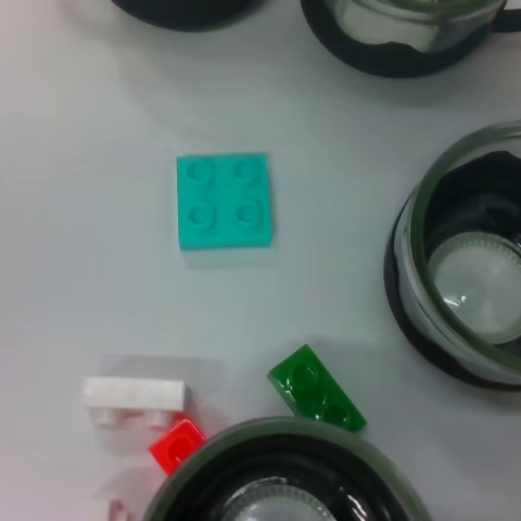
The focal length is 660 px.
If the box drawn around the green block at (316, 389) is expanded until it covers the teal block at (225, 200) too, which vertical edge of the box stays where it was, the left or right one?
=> right
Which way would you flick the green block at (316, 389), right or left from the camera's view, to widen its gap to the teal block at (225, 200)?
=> right
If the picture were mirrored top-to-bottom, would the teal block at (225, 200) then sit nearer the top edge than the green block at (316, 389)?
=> no
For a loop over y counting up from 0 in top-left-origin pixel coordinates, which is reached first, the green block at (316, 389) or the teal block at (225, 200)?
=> the teal block
